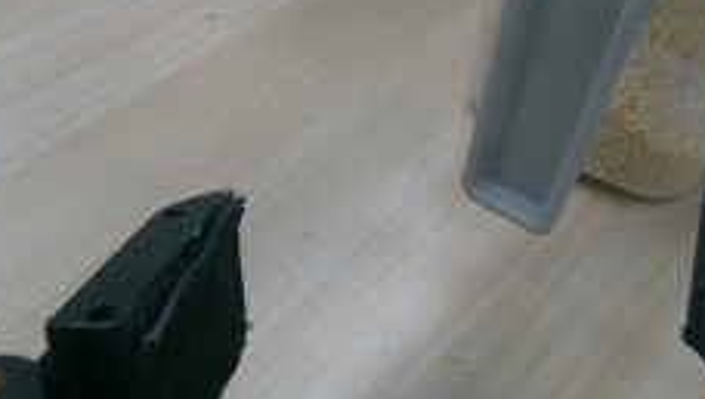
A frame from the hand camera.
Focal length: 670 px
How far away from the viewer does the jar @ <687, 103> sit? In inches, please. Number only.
5.6
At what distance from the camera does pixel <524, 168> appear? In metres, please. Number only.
0.132
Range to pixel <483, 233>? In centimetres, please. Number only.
16.6
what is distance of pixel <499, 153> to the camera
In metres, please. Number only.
0.133
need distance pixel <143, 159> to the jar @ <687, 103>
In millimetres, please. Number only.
134
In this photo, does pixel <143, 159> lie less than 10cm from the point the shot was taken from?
nope
